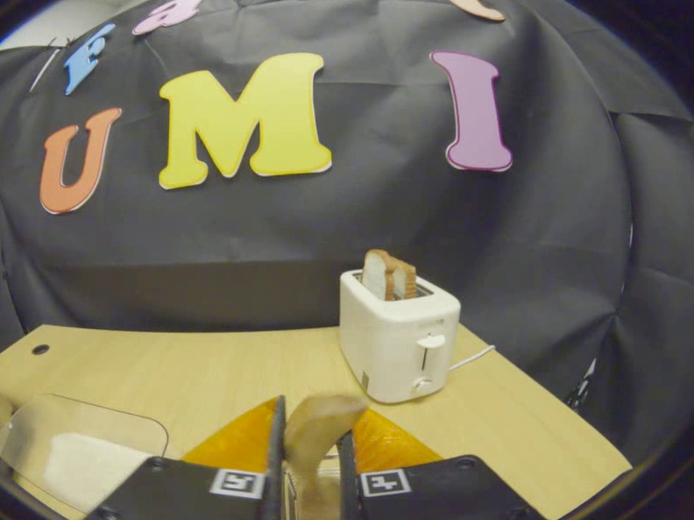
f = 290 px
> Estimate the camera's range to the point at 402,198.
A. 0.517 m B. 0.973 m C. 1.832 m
A
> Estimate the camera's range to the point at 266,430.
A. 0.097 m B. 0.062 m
A
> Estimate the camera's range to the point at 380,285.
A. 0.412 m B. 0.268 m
A
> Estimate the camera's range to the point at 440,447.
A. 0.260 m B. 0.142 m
A
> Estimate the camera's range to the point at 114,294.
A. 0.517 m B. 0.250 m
A
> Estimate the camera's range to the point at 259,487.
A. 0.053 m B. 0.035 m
A
